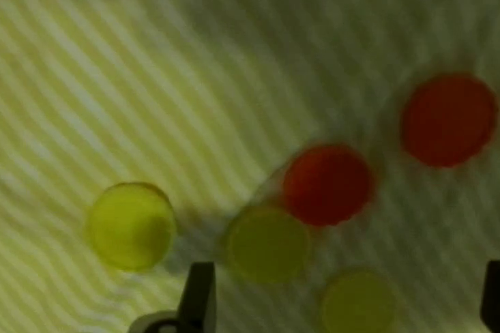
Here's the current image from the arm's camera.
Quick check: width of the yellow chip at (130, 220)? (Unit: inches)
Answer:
~1.3 inches.
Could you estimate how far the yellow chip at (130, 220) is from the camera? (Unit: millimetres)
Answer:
~181 millimetres.
